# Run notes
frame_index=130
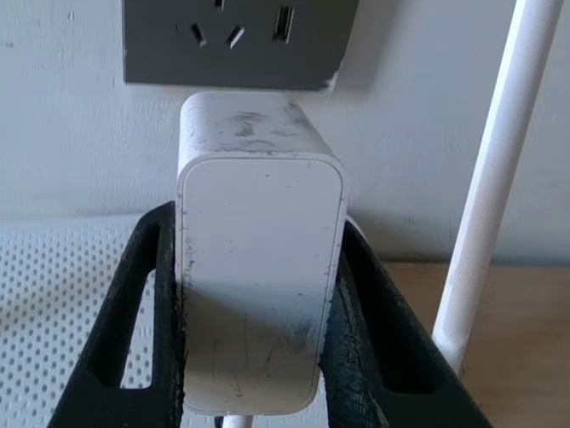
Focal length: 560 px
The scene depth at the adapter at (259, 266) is 10.1 cm.
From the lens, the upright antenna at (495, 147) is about 20.3 cm away.
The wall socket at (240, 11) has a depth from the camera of 21.4 cm.
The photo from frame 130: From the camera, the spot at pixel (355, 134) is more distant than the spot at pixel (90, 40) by 5.1 cm.
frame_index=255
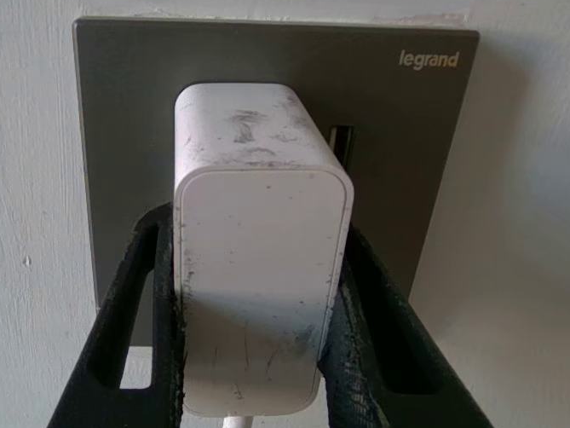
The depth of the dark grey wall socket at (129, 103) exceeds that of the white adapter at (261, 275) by 2.6 cm.
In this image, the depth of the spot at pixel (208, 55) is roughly 12.5 cm.
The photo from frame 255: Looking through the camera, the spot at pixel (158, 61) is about 12.4 cm away.
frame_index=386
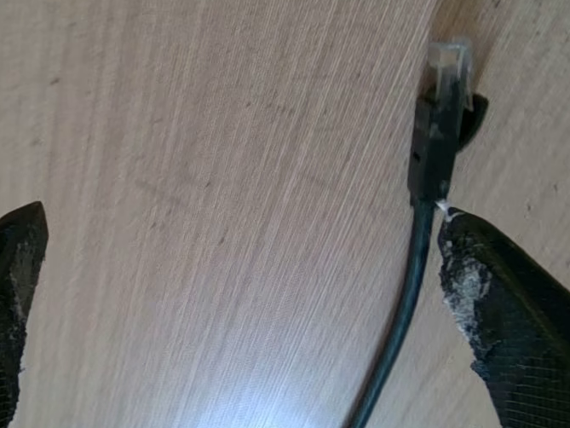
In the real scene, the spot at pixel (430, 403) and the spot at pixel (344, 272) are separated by 6.3 cm, point to point.
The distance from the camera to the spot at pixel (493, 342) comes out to 9.8 cm.
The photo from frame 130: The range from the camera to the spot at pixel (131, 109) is 23.8 cm.
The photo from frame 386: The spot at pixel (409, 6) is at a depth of 14.9 cm.
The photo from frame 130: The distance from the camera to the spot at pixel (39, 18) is 20.7 cm.
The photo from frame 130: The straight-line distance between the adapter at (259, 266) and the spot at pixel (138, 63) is 14.6 cm.
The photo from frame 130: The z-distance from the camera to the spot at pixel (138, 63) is 21.7 cm.
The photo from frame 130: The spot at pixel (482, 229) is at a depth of 20.5 cm.
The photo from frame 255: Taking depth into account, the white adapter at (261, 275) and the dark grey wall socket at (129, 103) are 5.6 cm apart.
